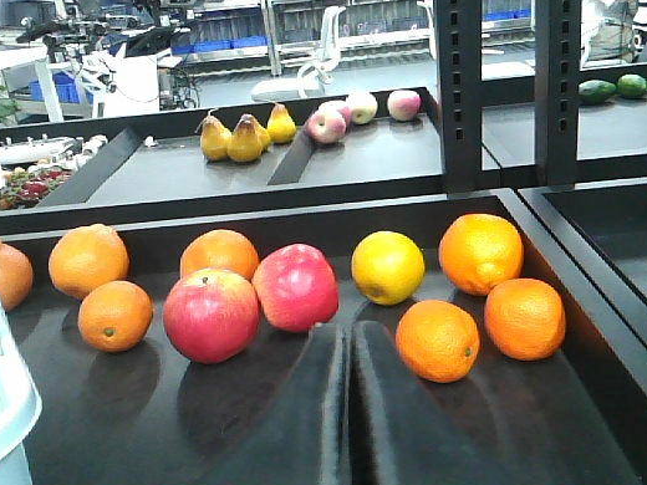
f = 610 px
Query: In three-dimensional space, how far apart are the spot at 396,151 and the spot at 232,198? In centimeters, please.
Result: 46.1
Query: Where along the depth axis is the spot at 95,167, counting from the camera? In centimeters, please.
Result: 130.5
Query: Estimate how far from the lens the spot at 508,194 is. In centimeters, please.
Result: 79.2
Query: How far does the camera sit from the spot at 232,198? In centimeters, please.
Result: 92.2
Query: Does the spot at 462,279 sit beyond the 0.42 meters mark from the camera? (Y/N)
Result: Y
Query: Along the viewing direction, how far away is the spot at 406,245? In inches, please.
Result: 26.6
